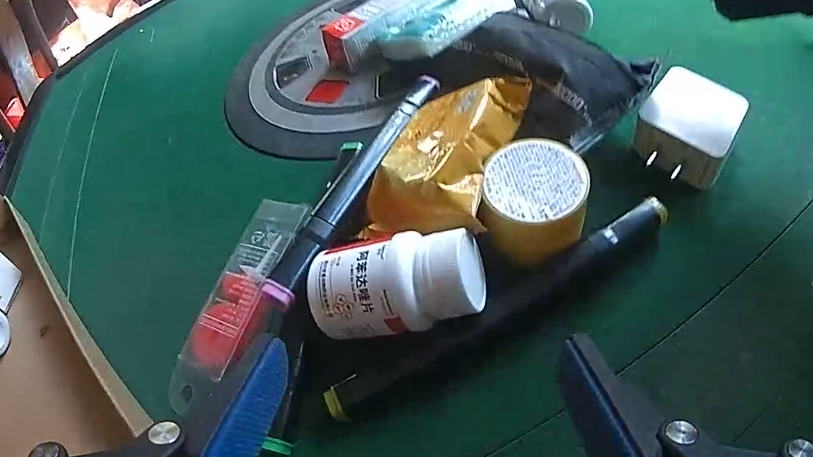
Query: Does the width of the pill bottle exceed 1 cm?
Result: yes
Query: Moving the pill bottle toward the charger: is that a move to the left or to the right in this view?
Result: right
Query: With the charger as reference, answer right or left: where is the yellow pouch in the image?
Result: left
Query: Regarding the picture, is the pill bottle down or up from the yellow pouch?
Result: down
